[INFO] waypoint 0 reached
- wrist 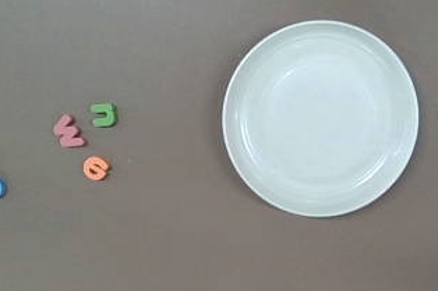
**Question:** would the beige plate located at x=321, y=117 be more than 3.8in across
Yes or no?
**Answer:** Yes.

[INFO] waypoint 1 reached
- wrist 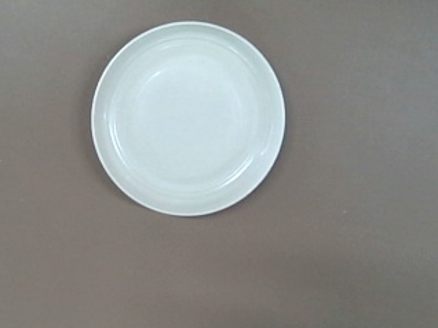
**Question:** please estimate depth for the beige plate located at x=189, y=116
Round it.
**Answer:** 22in.

